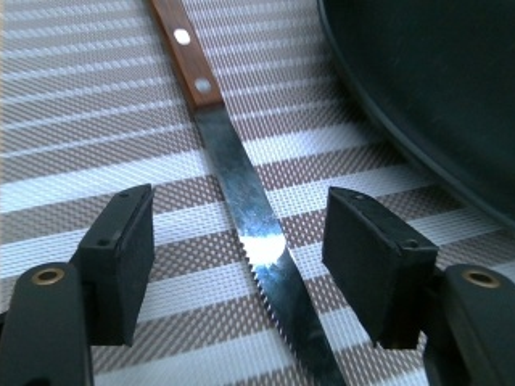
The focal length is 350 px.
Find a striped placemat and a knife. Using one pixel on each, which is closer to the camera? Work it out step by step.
Striped placemat: pixel (98, 134), depth ≈ 13.4 cm
Knife: pixel (279, 279), depth ≈ 11.1 cm
Compare the depths: 11.1 < 13.4
Closer to the camera: knife
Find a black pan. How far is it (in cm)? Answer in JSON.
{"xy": [443, 61], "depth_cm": 15.3}
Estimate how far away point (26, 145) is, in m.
0.13
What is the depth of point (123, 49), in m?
0.15
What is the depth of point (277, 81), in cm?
15.2
